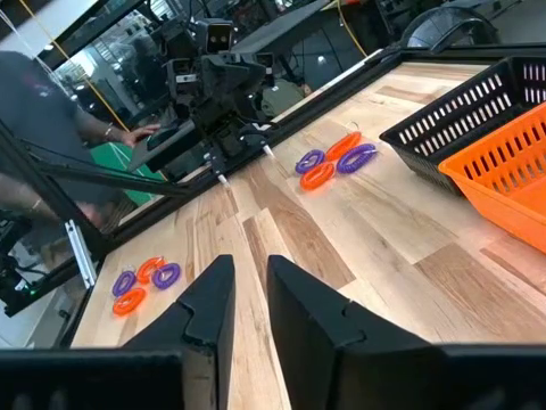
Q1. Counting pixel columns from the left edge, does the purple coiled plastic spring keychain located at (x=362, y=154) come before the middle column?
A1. no

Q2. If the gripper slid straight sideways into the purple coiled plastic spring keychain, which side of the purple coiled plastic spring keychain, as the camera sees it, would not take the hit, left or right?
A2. right

